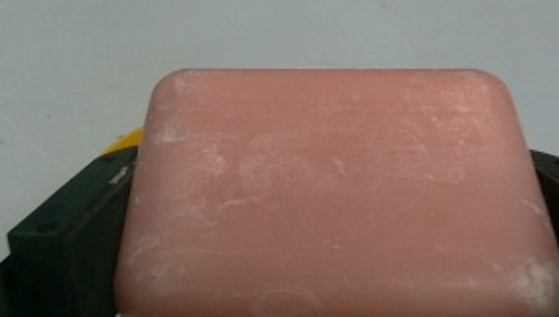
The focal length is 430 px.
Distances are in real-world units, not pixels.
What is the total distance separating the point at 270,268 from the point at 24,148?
8.38 inches

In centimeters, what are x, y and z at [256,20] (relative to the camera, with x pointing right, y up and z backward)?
(-1.6, 9.6, -29.3)

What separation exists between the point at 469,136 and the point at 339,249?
3.2 centimetres

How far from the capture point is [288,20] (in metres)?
0.296

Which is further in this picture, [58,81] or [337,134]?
[58,81]

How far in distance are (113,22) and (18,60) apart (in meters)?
0.062

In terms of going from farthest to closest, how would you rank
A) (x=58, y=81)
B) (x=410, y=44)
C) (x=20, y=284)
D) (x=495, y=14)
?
(x=495, y=14), (x=410, y=44), (x=58, y=81), (x=20, y=284)

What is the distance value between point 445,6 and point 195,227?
0.310 m

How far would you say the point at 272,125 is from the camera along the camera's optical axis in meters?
0.078

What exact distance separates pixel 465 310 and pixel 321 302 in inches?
0.85

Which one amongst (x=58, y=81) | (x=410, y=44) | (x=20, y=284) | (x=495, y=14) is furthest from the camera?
(x=495, y=14)

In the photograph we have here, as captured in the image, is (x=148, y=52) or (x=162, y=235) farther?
(x=148, y=52)

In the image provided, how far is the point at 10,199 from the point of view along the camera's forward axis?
21.4 centimetres

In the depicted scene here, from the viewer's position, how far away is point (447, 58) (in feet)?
0.940

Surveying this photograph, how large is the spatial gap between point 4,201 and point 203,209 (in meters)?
0.189

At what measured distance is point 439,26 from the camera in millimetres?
303

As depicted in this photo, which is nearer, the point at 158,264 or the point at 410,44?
the point at 158,264

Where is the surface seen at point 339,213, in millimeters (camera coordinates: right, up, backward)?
(10, -9, -70)

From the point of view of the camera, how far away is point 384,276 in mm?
65

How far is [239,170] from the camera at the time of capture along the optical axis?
0.074 meters

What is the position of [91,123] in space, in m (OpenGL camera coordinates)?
(-0.106, 0.020, -0.241)

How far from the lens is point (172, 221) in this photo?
0.070 meters

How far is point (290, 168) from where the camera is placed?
0.074 meters
